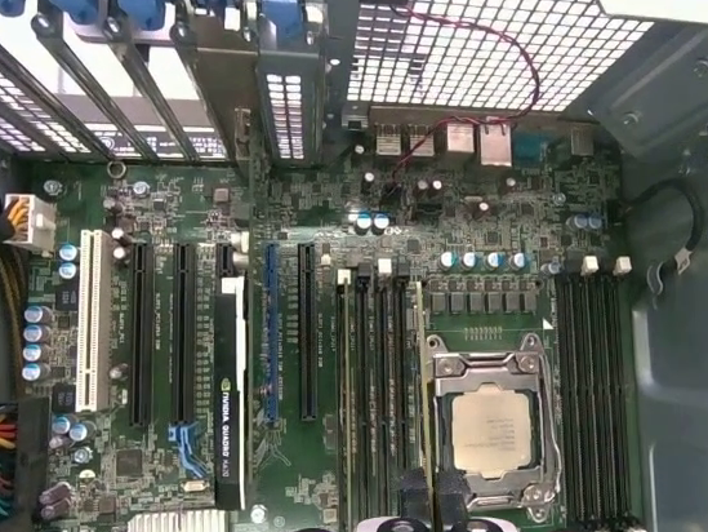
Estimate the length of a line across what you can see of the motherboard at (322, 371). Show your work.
True span ≈ 31.4 cm
Edge pixels: (29, 385), (629, 357)
Span in the image = √((629 − 29)² + (385 − 357)²) = 601 px
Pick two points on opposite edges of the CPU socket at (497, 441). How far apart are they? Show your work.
True span ≈ 8.2 cm
Edge pixels: (489, 352), (504, 506)
Span in the image = √((504 − 489)² + (506 − 352)²) = 155 px
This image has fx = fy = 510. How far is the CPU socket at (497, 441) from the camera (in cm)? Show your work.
Depth = focal length × true span / span in the image = 510 × 8.2 / 155 = 27.0 cm
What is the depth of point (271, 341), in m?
0.26
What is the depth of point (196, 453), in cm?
25.3
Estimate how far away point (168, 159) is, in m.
0.26
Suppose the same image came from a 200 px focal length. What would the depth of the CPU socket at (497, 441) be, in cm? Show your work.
Depth = focal length × true span / span in the image = 200 × 8.2 / 155 = 10.6 cm
